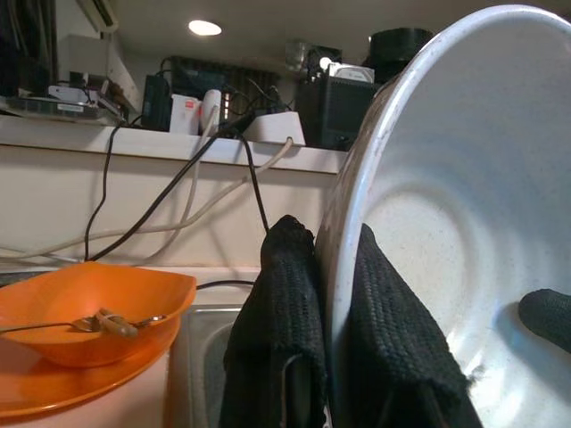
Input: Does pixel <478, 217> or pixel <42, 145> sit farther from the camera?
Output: pixel <42, 145>
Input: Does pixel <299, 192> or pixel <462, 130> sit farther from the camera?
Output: pixel <299, 192>
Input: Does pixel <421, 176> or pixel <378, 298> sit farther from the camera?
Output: pixel <421, 176>
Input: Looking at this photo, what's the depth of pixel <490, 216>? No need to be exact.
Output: about 16 cm
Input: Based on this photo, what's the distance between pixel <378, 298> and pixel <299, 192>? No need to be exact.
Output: about 55 cm
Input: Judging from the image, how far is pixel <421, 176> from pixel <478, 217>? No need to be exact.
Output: about 4 cm
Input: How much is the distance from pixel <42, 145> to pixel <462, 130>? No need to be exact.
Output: about 53 cm
